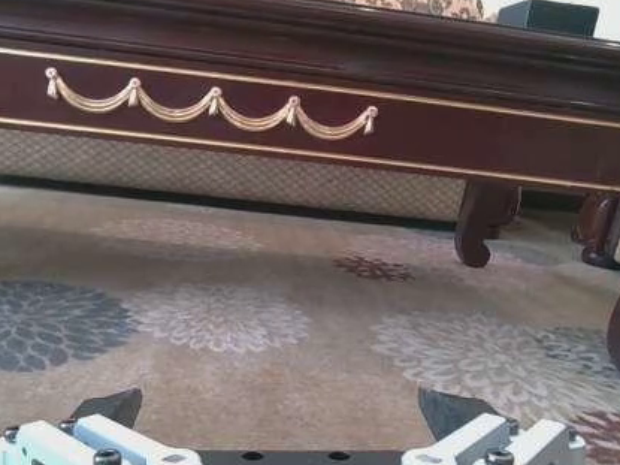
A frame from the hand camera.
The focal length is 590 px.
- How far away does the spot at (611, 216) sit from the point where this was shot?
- Approximately 6 feet.
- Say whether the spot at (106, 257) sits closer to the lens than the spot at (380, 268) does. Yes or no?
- yes
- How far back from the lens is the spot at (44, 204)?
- Roughly 6 feet.
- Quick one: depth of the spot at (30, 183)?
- It's 6 feet away.
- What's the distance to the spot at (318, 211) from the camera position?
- I'd estimate 7 feet.
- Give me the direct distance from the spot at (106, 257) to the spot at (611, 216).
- roughly 5 feet
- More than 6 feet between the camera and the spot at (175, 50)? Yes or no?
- no
